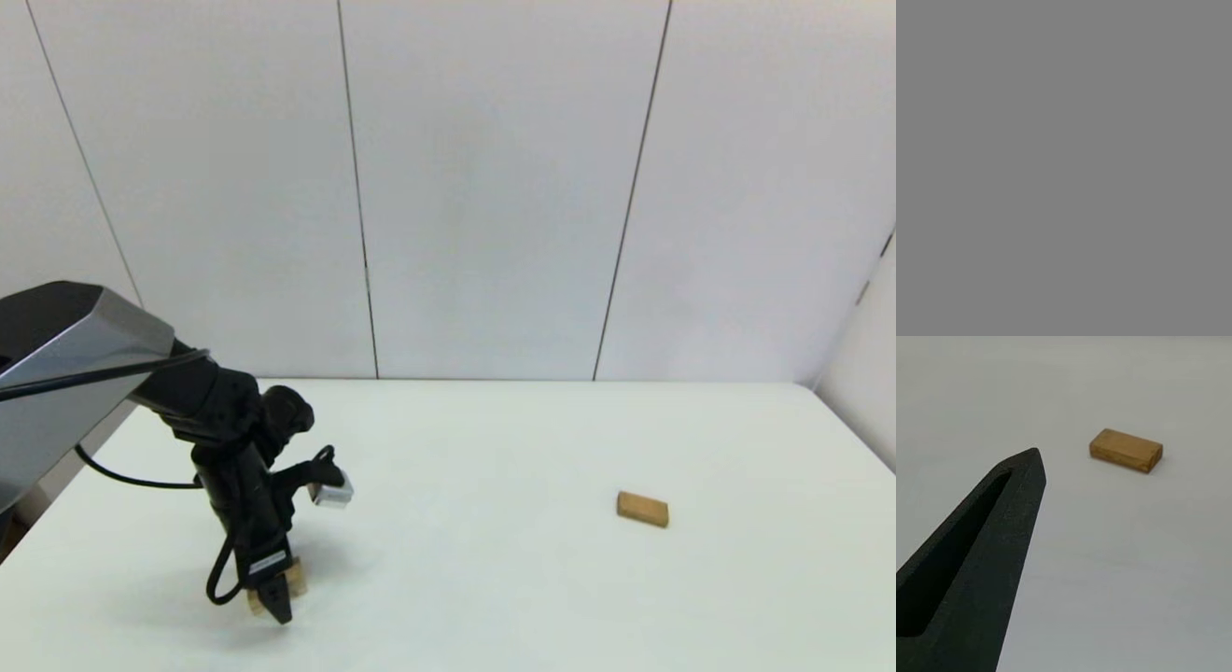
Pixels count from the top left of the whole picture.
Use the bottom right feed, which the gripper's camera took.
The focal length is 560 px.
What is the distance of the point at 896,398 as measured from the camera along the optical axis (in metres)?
0.606

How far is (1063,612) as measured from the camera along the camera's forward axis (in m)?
0.373

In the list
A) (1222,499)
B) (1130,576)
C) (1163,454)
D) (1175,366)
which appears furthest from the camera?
(1175,366)

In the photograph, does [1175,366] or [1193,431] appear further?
[1175,366]

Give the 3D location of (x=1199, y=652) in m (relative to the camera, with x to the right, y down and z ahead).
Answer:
(0.082, 0.091, 0.333)

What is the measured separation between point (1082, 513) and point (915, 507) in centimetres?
13.0

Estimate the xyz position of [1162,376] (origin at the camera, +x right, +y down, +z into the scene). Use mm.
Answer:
(105, -138, 590)

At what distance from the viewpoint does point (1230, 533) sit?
1.326ft

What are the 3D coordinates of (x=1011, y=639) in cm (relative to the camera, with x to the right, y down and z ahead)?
(-3.0, 8.3, 36.4)

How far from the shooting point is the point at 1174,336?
663mm

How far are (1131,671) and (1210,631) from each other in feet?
0.183

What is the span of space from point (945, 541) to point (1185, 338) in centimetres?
61.8

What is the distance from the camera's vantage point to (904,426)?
563 mm

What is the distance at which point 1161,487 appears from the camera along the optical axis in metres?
0.454

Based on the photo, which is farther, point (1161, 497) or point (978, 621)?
point (1161, 497)

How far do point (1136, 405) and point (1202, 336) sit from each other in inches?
7.10

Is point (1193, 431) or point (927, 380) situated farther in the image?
point (927, 380)

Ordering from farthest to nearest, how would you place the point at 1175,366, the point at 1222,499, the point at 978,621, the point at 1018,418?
the point at 1175,366 → the point at 1018,418 → the point at 1222,499 → the point at 978,621

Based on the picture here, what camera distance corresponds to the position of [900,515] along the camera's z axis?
468 mm

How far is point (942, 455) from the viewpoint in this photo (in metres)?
0.523

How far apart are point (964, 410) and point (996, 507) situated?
1.584 feet

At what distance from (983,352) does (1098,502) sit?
30.1cm

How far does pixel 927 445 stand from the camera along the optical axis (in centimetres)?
53.5
